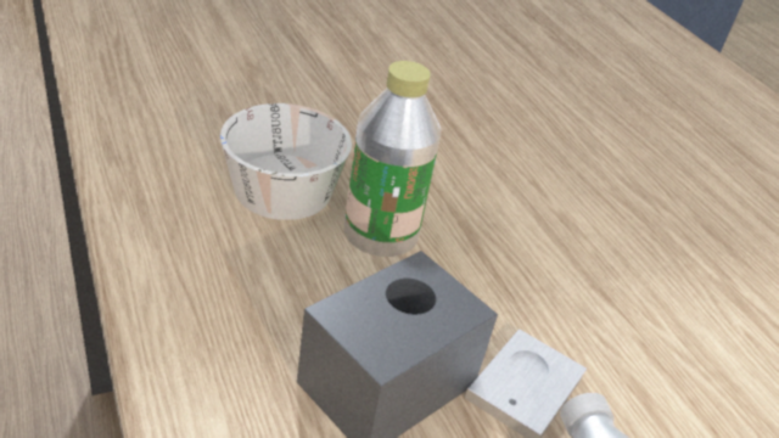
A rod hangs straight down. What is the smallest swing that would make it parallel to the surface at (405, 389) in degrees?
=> 0°
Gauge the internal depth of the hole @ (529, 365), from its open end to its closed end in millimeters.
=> 3 mm
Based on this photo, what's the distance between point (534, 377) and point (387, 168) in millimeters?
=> 182 mm
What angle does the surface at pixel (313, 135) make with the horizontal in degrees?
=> 77°
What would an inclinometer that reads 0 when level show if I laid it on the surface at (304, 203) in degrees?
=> 77°
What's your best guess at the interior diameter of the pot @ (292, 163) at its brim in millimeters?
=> 99 mm
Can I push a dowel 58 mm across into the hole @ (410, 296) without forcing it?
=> no
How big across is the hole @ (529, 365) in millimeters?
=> 28 mm
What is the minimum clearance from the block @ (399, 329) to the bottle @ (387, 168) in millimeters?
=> 70 mm
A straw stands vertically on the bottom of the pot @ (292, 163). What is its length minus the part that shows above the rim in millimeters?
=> 44 mm
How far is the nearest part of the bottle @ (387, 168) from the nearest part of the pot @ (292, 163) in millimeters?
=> 11 mm
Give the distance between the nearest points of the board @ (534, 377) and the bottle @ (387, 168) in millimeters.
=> 115 mm
